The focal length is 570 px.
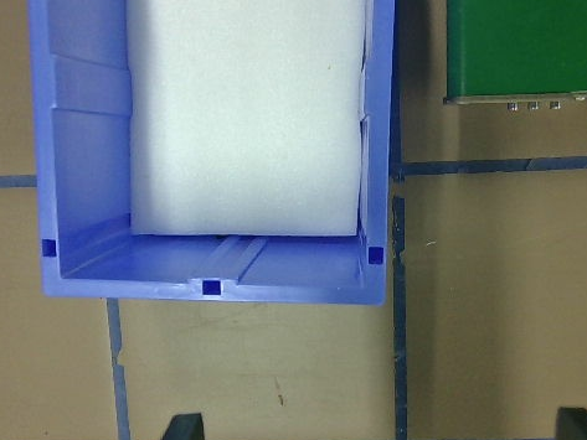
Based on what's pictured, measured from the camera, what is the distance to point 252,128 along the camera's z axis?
42.3 cm

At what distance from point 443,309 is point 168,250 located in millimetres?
222

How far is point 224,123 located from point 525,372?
1.029 feet

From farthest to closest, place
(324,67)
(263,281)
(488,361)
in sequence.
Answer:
(488,361) > (324,67) > (263,281)

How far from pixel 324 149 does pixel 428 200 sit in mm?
96

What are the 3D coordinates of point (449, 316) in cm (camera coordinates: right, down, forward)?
(12.8, 7.9, 46.2)

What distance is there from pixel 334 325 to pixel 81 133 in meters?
0.24

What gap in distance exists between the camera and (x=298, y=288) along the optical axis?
334 millimetres

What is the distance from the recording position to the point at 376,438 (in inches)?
19.09

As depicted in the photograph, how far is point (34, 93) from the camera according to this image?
336mm

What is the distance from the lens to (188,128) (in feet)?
1.40

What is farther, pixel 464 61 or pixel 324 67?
pixel 324 67

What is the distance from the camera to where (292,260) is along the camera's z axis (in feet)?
1.26

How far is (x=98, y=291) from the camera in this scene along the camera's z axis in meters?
0.35

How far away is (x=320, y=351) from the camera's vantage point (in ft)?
1.57

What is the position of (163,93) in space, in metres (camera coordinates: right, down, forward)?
(-0.095, -0.092, 0.426)

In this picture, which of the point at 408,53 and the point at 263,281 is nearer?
the point at 263,281

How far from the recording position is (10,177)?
48.5 cm

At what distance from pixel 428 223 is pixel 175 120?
210 millimetres

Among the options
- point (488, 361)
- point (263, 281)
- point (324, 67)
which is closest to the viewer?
point (263, 281)

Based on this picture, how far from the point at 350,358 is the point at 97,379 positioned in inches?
8.59

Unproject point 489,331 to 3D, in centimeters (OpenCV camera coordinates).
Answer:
(16.0, 9.1, 46.0)
